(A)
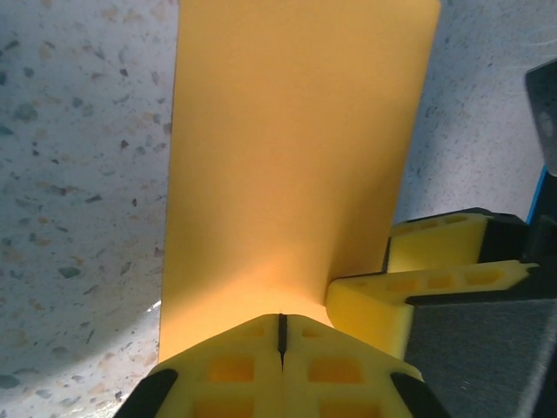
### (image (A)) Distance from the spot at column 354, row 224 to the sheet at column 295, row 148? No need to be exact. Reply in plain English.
I get 4 cm.

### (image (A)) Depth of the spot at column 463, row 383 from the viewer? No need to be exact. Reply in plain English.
9 cm or so.

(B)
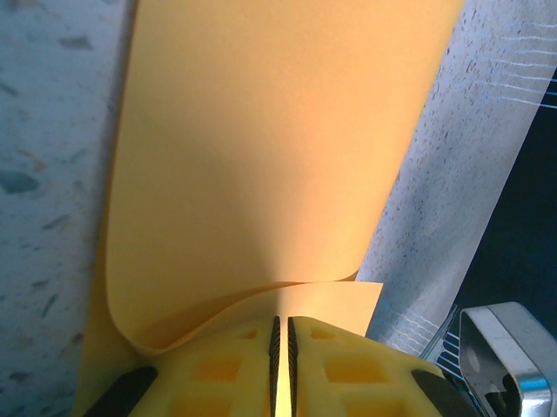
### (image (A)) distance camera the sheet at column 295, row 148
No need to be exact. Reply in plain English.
Approximately 11 cm.

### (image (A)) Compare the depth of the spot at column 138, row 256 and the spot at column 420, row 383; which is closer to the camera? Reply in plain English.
The spot at column 420, row 383 is closer.

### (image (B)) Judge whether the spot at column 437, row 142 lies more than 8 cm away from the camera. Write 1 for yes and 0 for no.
1

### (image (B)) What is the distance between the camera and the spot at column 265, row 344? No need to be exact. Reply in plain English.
Close to 7 cm.

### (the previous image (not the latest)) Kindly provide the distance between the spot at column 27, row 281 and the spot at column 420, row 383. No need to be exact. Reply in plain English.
Roughly 8 cm in a straight line.

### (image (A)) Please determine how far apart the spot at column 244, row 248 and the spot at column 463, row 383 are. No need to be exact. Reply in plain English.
7 cm or so.

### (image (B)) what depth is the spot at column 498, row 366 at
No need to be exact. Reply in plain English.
Looks like 12 cm.

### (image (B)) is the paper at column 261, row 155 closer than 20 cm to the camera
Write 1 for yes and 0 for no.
1

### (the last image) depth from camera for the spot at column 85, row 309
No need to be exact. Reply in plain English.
Close to 5 cm.

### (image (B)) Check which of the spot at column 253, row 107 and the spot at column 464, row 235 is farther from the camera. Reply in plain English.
The spot at column 464, row 235 is further away.

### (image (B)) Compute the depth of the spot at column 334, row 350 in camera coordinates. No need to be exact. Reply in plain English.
That's 7 cm.

